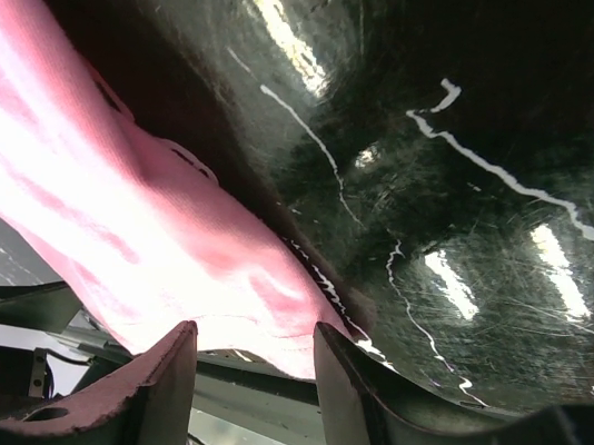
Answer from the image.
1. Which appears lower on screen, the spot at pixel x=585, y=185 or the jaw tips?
In the 2D image, the jaw tips appear lower than the spot at pixel x=585, y=185.
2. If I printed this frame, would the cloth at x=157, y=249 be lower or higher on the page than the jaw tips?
In the frame, the cloth at x=157, y=249 appears higher than the jaw tips.
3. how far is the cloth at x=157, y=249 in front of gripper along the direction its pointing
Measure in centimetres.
3.5 cm.
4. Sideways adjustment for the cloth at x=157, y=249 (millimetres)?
I'd say 38 mm left.
